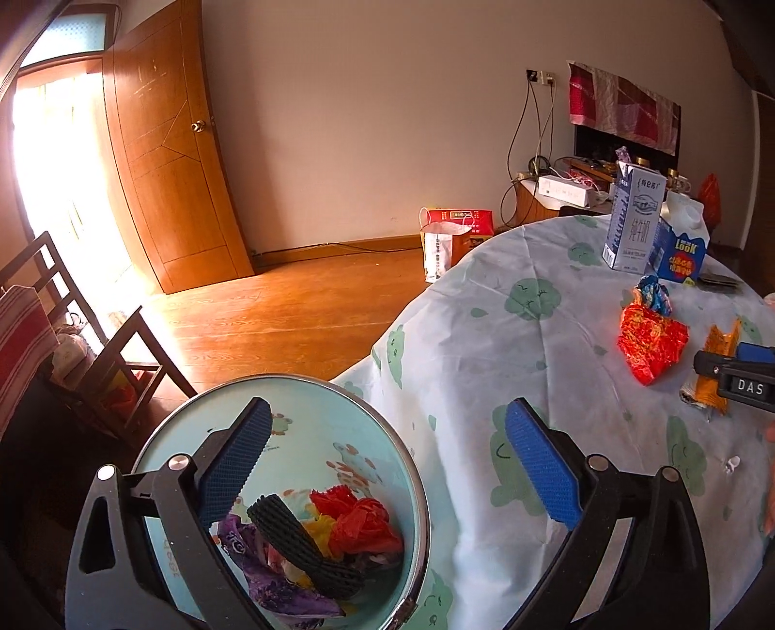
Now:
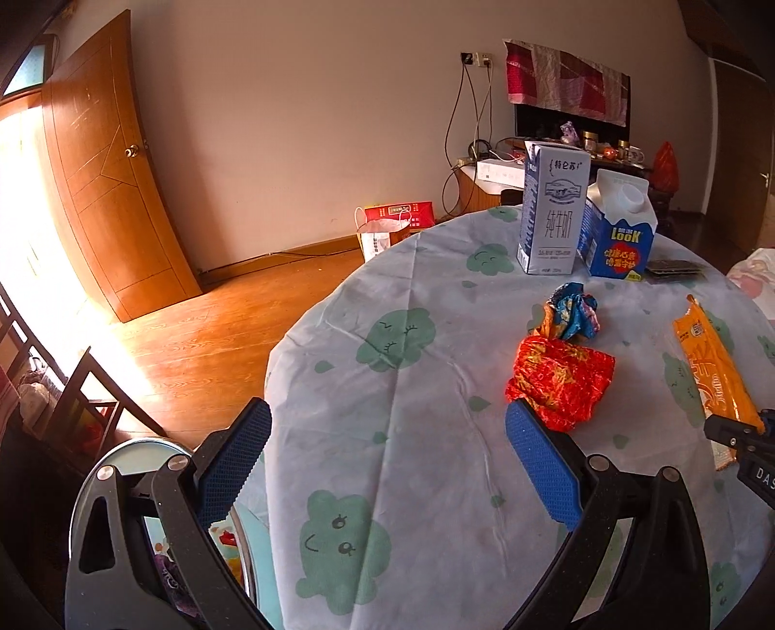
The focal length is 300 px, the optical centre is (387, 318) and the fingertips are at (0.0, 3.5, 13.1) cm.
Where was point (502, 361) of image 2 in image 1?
[608, 325]
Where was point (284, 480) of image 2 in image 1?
[463, 399]
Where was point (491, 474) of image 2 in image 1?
[619, 398]
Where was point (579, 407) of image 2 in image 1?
[670, 353]
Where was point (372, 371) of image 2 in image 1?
[521, 319]
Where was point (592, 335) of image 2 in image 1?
[667, 314]
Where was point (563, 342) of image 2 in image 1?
[653, 312]
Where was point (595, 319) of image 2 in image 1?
[668, 303]
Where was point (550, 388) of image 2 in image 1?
[649, 340]
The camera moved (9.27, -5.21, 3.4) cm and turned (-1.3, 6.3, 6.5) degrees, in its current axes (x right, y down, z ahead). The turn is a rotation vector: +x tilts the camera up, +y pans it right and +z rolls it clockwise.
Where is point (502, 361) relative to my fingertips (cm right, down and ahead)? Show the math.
Same point in image 1: (608, 325)
Lens distortion: too large to triangulate
Estimated depth ≈ 20.4 cm
Right of the camera ≈ 8.3 cm
Down from the camera ≈ 3.1 cm
From the fingertips = (right, down, depth) − fingertips = (8.3, 3.1, 20.4) − (0.0, 3.5, 13.1) = (8.3, -0.4, 7.3) cm
Would closing now pinch that exact spot? no
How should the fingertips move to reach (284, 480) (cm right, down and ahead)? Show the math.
Same point in image 1: (463, 399)
Lens distortion: too large to triangulate
Estimated depth ≈ 14.9 cm
Right of the camera ≈ -6.0 cm
Down from the camera ≈ 9.4 cm
From the fingertips = (right, down, depth) − fingertips = (-6.0, 9.4, 14.9) − (0.0, 3.5, 13.1) = (-6.0, 5.9, 1.8) cm
Would closing now pinch that exact spot? no
